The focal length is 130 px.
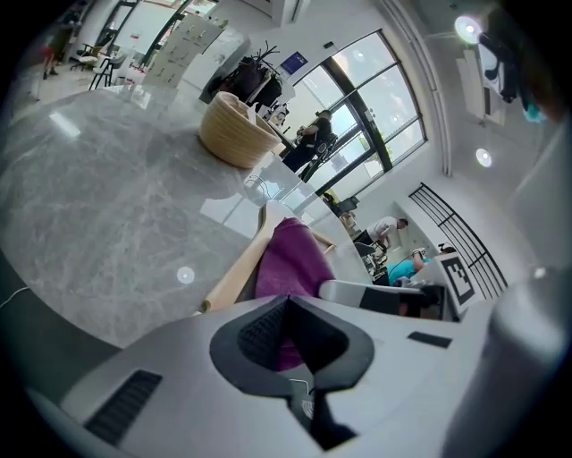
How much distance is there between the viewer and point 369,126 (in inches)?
103.43

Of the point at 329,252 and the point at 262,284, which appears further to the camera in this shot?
the point at 329,252

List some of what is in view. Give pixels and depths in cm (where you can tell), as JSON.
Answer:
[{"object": "pale marble floor", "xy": [99, 207]}, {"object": "cloth", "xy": [290, 262], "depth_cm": 15.0}, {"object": "wicker basket", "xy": [234, 135], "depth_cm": 19.3}, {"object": "pole", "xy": [234, 280], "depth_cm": 11.8}]

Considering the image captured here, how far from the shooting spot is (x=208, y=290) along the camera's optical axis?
10.3 cm

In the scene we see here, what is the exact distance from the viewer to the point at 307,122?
2.643 meters

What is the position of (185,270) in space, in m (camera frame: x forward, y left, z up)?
(0.098, 0.084, -0.035)

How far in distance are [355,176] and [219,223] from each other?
14.682ft

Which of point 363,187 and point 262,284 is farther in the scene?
point 363,187

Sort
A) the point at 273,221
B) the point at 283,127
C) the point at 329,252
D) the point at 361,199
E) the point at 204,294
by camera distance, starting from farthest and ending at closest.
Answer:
the point at 361,199, the point at 283,127, the point at 329,252, the point at 273,221, the point at 204,294

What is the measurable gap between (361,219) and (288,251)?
16.634 feet

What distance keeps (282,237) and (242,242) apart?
0.051m

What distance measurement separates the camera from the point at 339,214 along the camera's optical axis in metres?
3.407

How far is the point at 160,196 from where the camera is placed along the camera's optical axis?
0.110 metres

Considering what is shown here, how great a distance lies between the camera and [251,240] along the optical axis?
0.179 meters

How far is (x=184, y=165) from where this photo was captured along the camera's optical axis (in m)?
0.156

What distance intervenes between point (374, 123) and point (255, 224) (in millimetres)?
4297

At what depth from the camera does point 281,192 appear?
36.4 cm

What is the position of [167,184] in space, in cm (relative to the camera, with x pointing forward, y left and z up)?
(12.3, 13.4, 5.1)
